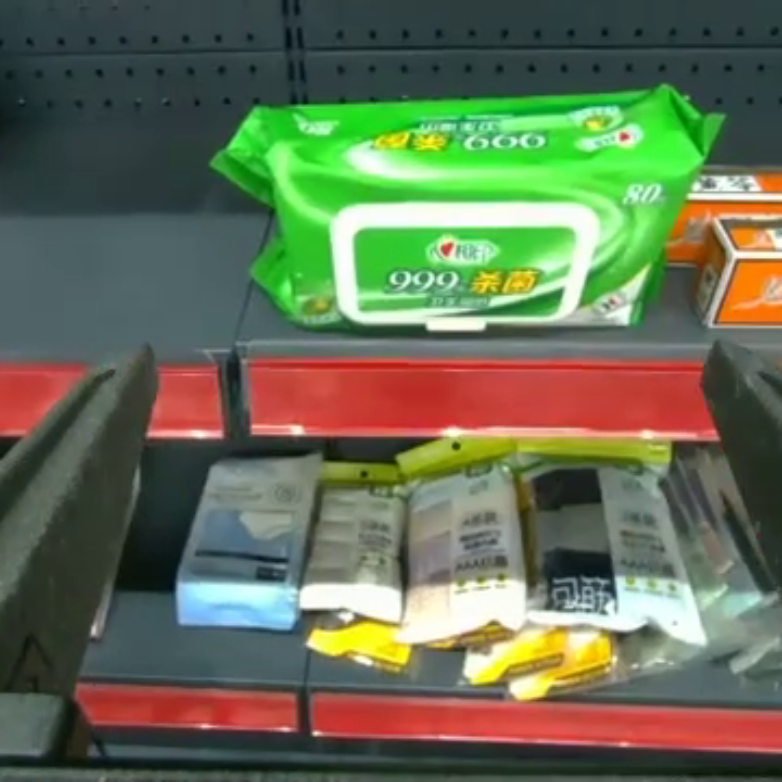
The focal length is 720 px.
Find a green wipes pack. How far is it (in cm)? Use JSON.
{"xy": [476, 213], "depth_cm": 30.0}
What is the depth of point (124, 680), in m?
0.676
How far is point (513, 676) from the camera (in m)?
0.645
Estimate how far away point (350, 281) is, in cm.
33.1
